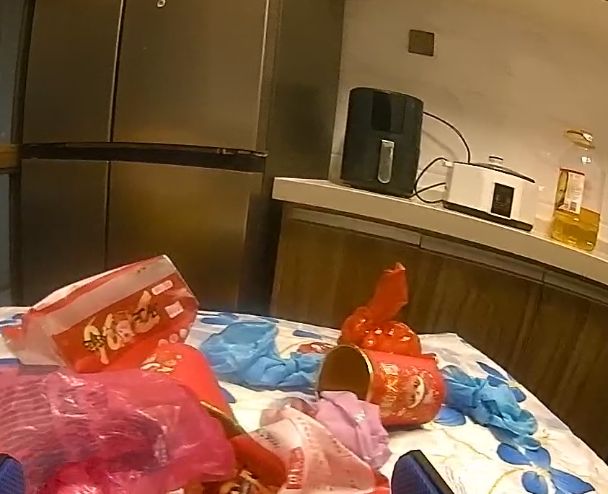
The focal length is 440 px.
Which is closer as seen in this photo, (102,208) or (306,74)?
(102,208)

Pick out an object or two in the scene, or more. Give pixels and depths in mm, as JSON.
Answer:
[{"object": "pink plastic bag", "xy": [95, 435], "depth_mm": 149}, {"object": "fridge", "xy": [153, 82], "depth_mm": 902}]

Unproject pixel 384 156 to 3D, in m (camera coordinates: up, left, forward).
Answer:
(0.251, -0.223, 1.193)

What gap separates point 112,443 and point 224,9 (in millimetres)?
904

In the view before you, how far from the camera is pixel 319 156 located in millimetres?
1348

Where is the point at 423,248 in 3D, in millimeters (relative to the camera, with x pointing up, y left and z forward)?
(4, -257, 941)

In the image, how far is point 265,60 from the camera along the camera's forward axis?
0.852 meters

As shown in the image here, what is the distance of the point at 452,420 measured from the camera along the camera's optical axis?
0.352 m

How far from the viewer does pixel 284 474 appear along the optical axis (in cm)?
16.7

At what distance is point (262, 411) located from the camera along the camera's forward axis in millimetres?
315

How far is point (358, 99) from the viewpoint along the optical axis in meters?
1.247

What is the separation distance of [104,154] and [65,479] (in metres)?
0.955

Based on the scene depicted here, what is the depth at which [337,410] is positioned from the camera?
233mm

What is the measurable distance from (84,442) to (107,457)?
1.3 centimetres

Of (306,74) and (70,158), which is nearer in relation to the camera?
(70,158)

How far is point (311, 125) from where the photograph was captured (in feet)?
4.008

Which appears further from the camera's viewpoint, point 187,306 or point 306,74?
point 306,74

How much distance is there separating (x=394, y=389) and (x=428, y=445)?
62 mm
